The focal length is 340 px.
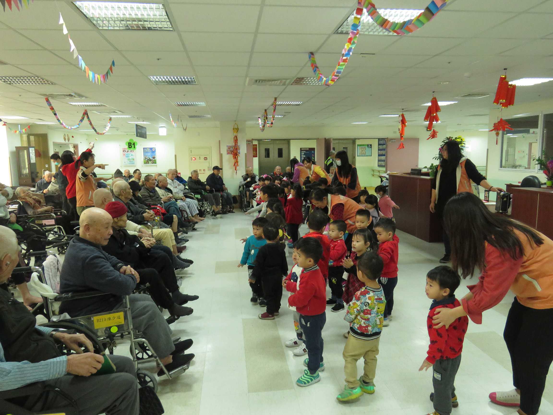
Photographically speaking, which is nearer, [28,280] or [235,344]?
[235,344]

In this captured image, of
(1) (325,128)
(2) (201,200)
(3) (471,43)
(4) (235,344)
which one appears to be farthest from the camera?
(1) (325,128)

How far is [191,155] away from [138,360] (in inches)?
547

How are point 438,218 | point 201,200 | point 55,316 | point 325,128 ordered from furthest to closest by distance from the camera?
point 325,128, point 201,200, point 438,218, point 55,316

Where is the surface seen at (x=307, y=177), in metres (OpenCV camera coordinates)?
(0.68, -0.67, 7.54)

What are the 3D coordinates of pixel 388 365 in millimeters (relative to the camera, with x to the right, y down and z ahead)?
(844, 1189, 2586)

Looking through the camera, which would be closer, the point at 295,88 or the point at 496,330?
the point at 496,330

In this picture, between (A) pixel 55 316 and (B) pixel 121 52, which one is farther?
(B) pixel 121 52

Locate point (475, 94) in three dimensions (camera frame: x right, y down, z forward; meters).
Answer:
(4.50, -2.56, 7.77)

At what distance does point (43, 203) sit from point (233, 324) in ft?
18.0

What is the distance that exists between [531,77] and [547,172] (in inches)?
98.0

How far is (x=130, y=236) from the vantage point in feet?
10.6

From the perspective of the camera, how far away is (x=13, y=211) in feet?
17.8

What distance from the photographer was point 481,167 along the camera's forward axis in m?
19.1

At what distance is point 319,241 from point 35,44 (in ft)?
12.7

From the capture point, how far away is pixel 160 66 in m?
4.94

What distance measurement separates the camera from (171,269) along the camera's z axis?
11.1 ft

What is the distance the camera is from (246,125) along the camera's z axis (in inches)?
592

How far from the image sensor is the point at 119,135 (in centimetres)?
1881

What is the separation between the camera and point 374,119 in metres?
13.2

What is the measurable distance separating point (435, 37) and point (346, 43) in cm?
143

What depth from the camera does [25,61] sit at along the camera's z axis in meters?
4.54

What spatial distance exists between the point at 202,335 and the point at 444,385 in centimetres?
200
